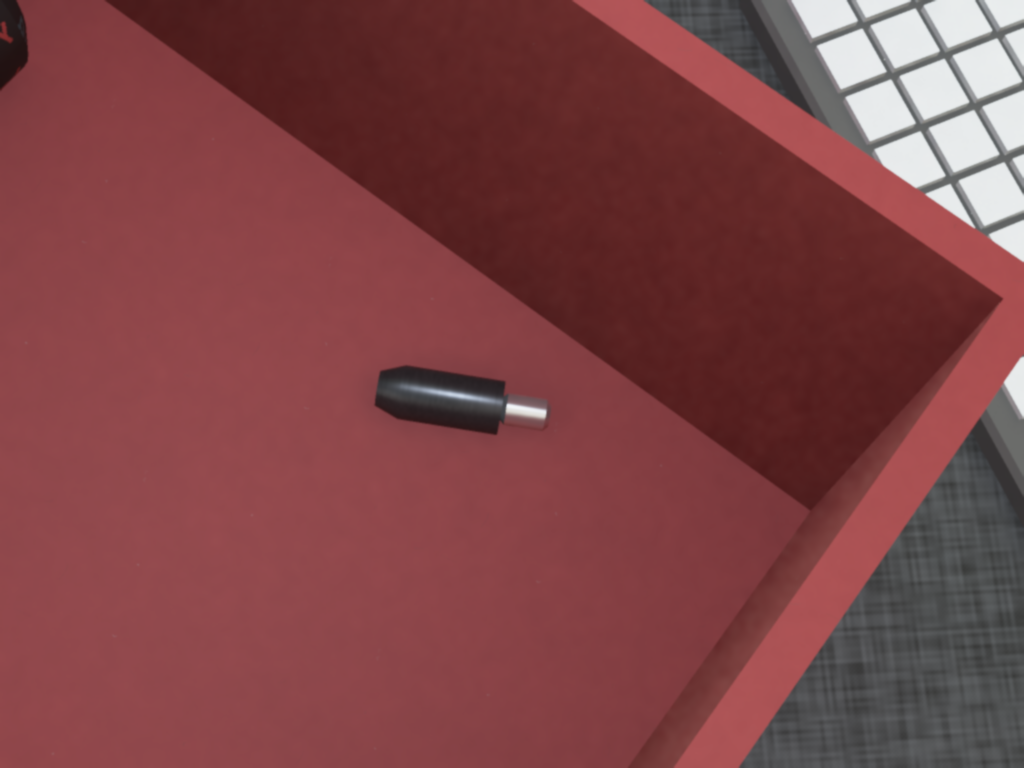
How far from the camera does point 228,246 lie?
532 mm

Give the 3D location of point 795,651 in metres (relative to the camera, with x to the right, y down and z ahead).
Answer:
(0.053, 0.050, 0.335)

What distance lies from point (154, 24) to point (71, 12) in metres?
0.029

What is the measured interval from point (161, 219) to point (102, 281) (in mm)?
26

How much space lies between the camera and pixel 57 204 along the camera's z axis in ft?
1.745

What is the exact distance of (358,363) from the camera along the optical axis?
1.716ft

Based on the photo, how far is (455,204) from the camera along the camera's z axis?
0.506 meters

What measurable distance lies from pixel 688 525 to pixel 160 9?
0.710 feet

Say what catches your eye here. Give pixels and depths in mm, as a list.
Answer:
- plug (457, 401): 505 mm

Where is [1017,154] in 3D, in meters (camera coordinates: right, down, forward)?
(0.154, -0.070, 0.549)

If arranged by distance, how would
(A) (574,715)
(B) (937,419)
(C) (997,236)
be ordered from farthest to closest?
(C) (997,236) > (A) (574,715) > (B) (937,419)

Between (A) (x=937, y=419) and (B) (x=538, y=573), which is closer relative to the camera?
(A) (x=937, y=419)

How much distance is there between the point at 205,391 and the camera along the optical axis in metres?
0.517

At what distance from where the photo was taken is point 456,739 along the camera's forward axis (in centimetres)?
49.0

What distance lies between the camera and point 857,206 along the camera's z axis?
369 mm

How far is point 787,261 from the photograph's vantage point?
1.336 feet

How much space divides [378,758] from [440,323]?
0.417 feet

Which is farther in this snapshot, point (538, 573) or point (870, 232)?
point (538, 573)
